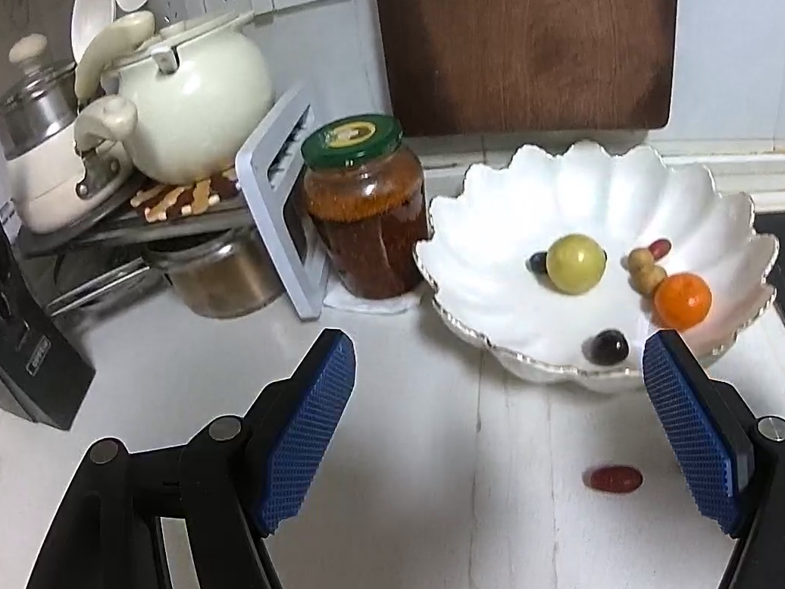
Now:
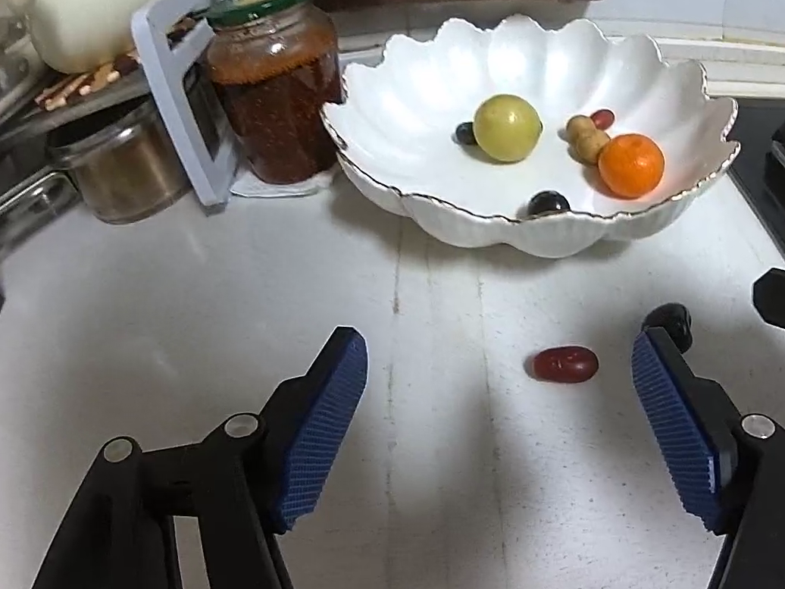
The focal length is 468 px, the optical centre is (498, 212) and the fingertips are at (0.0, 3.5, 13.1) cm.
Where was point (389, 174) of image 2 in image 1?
[471, 308]
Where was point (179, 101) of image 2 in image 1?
[280, 231]
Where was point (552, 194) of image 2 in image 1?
[613, 333]
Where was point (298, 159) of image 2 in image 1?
[389, 281]
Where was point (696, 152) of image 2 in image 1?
[740, 290]
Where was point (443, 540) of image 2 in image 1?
out of view
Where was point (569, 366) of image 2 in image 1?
[619, 481]
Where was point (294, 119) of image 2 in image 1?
[386, 250]
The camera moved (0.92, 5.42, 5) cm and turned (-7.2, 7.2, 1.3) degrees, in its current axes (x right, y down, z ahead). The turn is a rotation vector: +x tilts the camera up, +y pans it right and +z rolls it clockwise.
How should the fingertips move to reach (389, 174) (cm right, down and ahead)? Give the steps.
Match in image 1: (471, 308)
Lens distortion: small
Without the rotation = (471, 308) rotated by (7.2, -7.2, -1.3) degrees = (414, 250)
Parallax in y = 250 - 174 = 76 px
Pixels from centre = 250 - 212 = 38 px
Depth = (focal length * move down - pixels from centre * move ahead) / parallax = (468 * 5.42 - 38 * 5) / 76 = (2536.56 - 190) / 76 = 2346.56 / 76 = 30.9 cm
Right of the camera ≈ -7.4 cm
Down from the camera ≈ -2.6 cm
Offset = (right, down, depth) - fingertips = (-7.4, -2.6, 30.9) - (0.0, 3.5, 13.1) = (-7.4, -6.1, 17.8) cm
Between the fingers? no
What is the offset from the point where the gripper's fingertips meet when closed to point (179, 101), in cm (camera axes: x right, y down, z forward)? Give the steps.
Match in image 1: (280, 231)
Lens distortion: too large to triangulate
Depth ≈ 25.2 cm
Right of the camera ≈ -21.3 cm
Down from the camera ≈ -7.4 cm
Offset = (right, down, depth) - fingertips = (-21.3, -7.4, 25.2) - (0.0, 3.5, 13.1) = (-21.3, -10.9, 12.1) cm
Between the fingers? no
